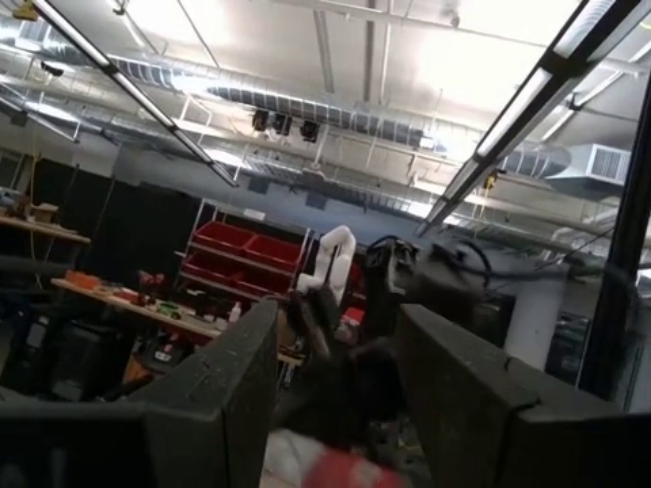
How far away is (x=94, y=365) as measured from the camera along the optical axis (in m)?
2.502

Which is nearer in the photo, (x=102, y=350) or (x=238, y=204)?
(x=102, y=350)

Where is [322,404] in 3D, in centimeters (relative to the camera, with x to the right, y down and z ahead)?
(-0.3, 11.9, 32.5)

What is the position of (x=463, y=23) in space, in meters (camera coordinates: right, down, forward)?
(0.729, -1.173, 2.370)

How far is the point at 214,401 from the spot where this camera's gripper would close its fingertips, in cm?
5.5

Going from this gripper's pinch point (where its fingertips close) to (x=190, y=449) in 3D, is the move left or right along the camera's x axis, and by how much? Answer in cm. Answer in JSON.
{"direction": "left", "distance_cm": 1.8}

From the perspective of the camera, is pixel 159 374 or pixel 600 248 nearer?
pixel 159 374

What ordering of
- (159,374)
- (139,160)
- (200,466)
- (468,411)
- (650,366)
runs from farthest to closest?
(139,160) → (650,366) → (159,374) → (468,411) → (200,466)

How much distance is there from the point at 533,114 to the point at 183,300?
2.572 m

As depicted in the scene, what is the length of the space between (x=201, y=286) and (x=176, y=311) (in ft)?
1.892

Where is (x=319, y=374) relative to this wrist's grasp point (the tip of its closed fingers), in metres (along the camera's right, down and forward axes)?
(-0.010, 0.080, 0.224)

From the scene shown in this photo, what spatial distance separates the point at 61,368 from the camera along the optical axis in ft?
8.174

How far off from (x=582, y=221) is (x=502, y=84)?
1810mm

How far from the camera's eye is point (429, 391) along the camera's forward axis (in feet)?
0.283

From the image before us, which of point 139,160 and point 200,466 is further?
point 139,160

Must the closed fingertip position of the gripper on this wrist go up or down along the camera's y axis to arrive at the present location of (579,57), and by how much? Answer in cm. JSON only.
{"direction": "up", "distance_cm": 64.4}

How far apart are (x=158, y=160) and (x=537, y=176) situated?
358.2cm

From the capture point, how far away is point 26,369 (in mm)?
2468

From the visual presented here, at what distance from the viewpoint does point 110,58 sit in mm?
3345

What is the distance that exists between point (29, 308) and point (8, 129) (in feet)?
8.867

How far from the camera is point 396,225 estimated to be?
14.990ft

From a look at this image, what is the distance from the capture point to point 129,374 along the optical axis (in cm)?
262.0

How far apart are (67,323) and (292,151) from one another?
8.276 ft

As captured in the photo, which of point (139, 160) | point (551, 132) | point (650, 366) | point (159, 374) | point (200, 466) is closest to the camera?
point (200, 466)

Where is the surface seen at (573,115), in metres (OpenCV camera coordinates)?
(1.579, -0.820, 2.876)

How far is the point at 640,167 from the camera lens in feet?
2.274

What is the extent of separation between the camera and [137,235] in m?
3.826
